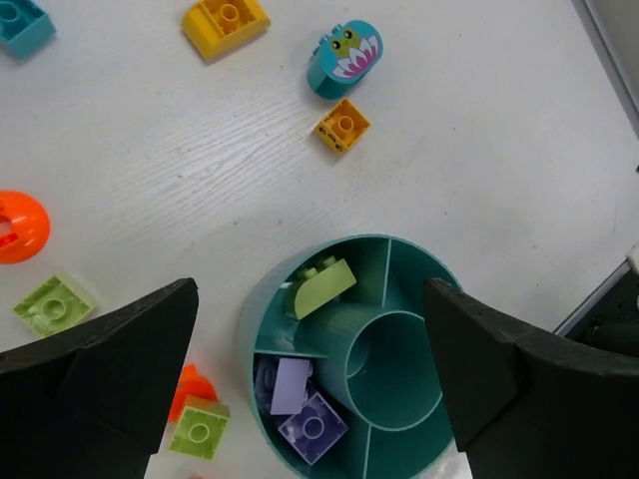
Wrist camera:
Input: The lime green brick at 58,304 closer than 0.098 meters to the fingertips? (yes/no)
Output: no
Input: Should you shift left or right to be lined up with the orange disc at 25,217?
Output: The answer is left.
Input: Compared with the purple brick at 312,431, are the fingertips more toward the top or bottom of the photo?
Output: The fingertips are closer to the top edge than the purple brick at 312,431.
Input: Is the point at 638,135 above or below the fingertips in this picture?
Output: The point at 638,135 appears above the fingertips in the picture.
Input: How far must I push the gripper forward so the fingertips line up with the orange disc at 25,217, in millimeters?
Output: Approximately 89 millimeters.
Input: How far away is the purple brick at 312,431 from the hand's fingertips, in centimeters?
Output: Something like 12.1 centimeters.
